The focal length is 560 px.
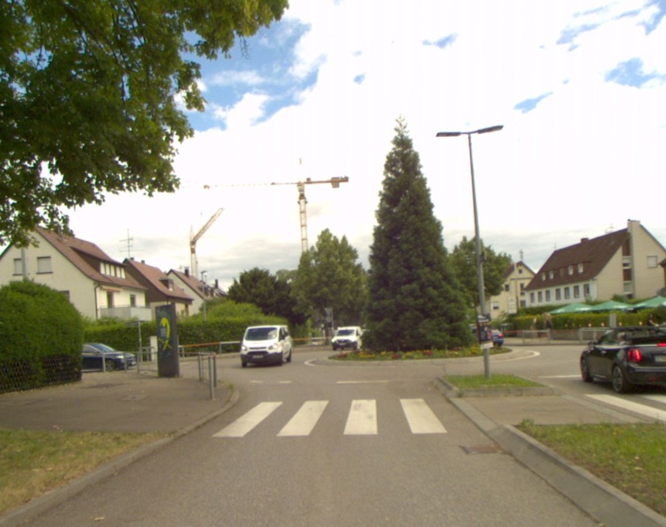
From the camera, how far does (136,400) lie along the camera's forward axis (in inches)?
506

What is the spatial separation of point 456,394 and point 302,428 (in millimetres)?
4061

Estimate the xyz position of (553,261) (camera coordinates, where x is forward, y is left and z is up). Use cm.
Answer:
(8058, -3115, -7)

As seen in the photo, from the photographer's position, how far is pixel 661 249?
62738mm

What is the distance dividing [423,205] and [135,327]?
20837mm

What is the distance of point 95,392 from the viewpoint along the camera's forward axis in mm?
14938

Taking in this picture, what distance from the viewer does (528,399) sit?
37.6 ft

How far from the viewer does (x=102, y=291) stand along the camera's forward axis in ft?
143

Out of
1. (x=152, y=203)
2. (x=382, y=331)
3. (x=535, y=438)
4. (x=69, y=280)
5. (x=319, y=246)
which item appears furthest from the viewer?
(x=319, y=246)

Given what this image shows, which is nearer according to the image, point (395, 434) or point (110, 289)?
point (395, 434)

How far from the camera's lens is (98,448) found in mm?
7590

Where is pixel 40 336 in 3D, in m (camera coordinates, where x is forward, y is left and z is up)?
(15.25, 8.27, -2.07)

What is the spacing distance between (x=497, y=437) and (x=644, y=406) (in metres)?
4.79

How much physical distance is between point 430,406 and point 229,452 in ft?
16.4

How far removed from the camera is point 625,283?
62.7m

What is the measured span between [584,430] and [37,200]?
11.7 m

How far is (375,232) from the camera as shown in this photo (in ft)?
97.6

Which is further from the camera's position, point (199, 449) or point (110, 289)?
point (110, 289)

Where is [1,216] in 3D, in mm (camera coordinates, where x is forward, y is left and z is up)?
(12090, 7221, 966)

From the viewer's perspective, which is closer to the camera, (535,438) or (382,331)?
(535,438)

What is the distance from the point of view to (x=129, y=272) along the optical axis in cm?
5320

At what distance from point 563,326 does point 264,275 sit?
2801 centimetres

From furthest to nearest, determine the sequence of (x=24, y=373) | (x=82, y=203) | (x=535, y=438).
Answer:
(x=24, y=373), (x=82, y=203), (x=535, y=438)
